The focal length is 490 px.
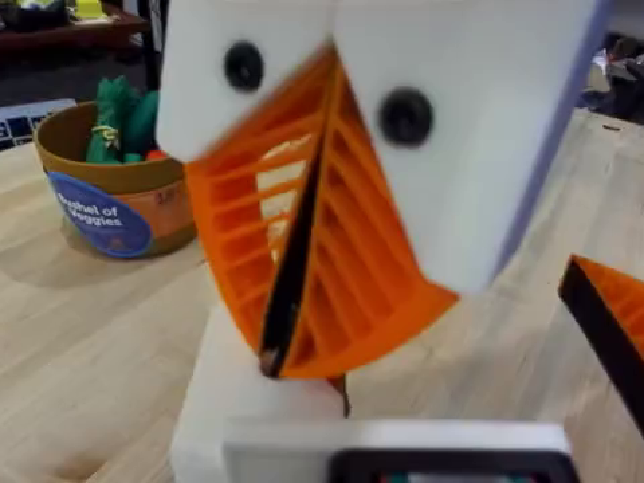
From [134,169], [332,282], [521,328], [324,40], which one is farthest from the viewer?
[521,328]

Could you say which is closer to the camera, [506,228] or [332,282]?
[506,228]

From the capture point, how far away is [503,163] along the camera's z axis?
9.2cm

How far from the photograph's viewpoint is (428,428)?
8.3cm

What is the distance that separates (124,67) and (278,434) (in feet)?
12.73

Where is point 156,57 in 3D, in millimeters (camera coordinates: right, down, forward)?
(-912, -1018, 2745)

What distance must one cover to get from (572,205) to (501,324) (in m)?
0.26

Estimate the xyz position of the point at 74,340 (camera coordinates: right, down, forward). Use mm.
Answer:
(-179, 71, 359)

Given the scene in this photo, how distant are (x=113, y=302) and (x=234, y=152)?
0.985 feet

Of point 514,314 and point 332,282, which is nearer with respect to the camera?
point 332,282

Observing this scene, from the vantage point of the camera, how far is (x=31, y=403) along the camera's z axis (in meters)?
0.32

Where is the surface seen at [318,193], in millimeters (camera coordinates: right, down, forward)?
(-1, -12, 123)

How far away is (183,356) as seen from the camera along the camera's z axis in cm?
35.5

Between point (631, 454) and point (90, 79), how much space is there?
11.843ft

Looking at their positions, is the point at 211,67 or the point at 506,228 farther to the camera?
the point at 211,67

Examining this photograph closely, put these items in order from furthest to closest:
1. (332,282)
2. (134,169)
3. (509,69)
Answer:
(134,169) → (332,282) → (509,69)

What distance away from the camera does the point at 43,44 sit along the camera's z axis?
4.319 ft

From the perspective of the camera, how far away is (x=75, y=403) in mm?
318

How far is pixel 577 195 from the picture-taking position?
603mm

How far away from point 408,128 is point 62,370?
325 mm

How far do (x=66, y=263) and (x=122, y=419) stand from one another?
0.17 meters

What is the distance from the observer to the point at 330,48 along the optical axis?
11.0cm

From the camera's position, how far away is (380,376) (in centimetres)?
35.3
